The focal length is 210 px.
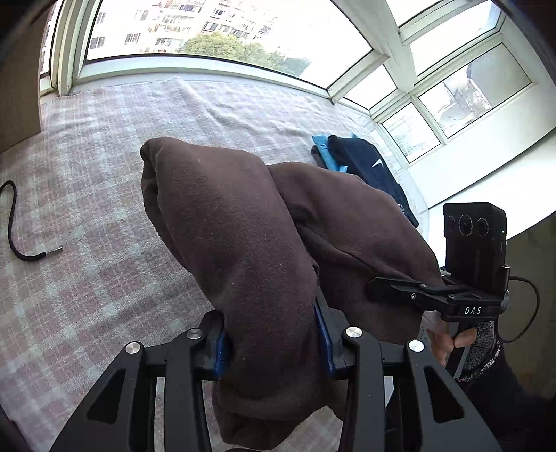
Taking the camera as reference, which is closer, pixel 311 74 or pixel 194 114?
pixel 194 114

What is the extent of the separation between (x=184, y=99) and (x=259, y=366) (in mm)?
358

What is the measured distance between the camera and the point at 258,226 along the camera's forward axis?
9.8 centimetres

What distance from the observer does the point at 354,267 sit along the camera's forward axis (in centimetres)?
14.2

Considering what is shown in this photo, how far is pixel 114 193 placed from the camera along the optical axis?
0.552 ft

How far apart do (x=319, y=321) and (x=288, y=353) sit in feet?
0.068

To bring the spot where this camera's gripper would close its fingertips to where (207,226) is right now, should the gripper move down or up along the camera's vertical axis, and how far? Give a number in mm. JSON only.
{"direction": "up", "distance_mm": 39}

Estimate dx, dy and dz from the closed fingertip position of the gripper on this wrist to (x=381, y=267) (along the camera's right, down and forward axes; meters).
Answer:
(0.080, -0.011, 0.015)

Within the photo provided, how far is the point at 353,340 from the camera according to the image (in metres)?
0.073

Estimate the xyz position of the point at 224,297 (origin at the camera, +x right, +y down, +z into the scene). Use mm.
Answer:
(-22, 27, 90)

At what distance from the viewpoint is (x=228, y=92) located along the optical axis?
345mm

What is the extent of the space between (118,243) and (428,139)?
62.64 inches

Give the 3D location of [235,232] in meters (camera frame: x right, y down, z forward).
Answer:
(-0.017, -0.001, 0.093)

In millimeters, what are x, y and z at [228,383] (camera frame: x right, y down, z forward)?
(-23, 72, 84)

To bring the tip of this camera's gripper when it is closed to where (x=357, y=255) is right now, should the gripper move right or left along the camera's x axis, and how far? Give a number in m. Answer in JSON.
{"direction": "right", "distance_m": 0.058}

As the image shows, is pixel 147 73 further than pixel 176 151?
Yes

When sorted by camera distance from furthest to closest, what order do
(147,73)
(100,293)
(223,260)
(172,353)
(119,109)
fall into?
(147,73)
(119,109)
(100,293)
(223,260)
(172,353)

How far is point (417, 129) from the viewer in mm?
1065

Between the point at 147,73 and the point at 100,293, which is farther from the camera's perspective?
the point at 147,73

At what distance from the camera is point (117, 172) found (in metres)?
0.176

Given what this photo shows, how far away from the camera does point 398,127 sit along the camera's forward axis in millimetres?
1157

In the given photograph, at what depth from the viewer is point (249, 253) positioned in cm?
9.1

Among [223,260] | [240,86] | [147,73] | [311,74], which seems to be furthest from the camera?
[311,74]

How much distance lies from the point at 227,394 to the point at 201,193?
0.334 feet

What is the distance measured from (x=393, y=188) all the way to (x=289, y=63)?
46.2 centimetres

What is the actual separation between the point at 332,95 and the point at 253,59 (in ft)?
1.378

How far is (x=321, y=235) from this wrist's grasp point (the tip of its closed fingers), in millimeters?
49
